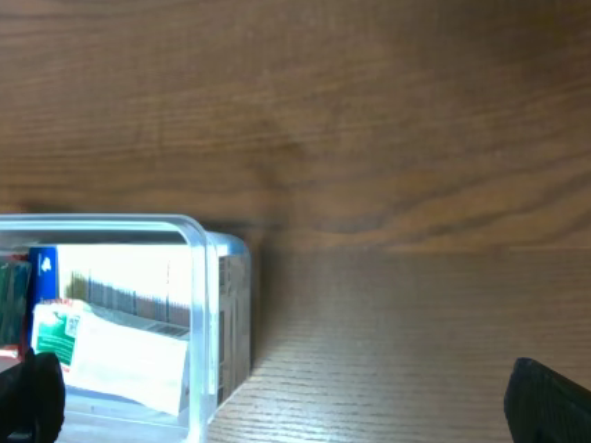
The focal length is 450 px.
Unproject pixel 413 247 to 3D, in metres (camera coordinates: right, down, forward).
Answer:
(0.077, 0.017, 0.296)

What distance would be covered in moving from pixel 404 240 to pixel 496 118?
0.095 meters

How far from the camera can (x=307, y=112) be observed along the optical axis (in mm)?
320

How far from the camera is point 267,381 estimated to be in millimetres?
318

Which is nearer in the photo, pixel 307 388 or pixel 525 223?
pixel 525 223

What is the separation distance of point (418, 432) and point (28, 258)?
1.014 feet

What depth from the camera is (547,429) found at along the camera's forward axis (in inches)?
3.22

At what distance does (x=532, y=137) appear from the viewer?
0.919 ft

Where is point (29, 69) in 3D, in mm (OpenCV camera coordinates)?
(-236, -134, 391)

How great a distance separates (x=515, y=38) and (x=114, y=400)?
0.350 meters

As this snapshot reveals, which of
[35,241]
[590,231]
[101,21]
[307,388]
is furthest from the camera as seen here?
[101,21]

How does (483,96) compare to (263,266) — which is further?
(263,266)

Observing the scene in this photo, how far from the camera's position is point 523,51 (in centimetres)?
28.4

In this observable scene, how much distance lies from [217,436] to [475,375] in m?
0.186

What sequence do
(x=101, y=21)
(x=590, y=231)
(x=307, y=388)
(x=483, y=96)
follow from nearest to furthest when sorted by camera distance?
(x=590, y=231) < (x=483, y=96) < (x=307, y=388) < (x=101, y=21)

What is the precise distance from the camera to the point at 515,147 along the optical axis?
0.926ft

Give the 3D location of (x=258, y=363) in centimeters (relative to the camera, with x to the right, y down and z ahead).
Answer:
(-2.7, 10.2, 32.1)

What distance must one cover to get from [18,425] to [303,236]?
246mm

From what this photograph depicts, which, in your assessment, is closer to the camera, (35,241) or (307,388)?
(307,388)

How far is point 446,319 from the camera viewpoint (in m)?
0.288

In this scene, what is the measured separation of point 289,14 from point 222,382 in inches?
10.13

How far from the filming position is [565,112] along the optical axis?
0.905 ft

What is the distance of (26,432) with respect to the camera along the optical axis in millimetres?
82
